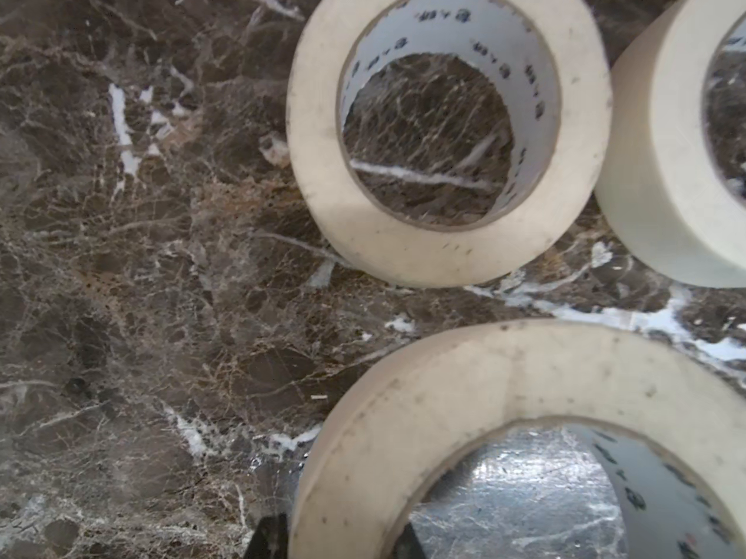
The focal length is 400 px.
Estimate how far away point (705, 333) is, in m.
0.18
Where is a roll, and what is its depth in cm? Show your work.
Position in the image: (499, 13)
Endpoints: (287, 122), (609, 122)
Apparent size = 609 − 287 = 322 px
True size ≈ 11.4 cm
Distance from the camera = focal length × true size ÷ apparent size = 400 × 11.4 ÷ 322 = 14.2 cm
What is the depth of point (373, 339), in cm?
18.1
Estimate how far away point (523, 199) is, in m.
0.14
